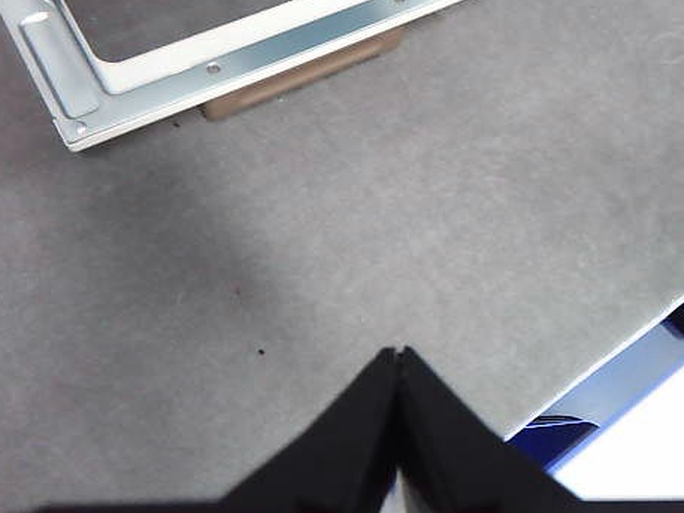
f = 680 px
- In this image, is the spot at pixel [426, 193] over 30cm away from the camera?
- Yes
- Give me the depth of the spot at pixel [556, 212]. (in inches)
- Around 16.1in
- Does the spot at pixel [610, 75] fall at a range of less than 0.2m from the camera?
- No
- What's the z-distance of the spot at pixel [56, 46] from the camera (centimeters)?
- Around 36.8cm
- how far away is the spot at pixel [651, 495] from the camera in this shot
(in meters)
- Around 0.357m
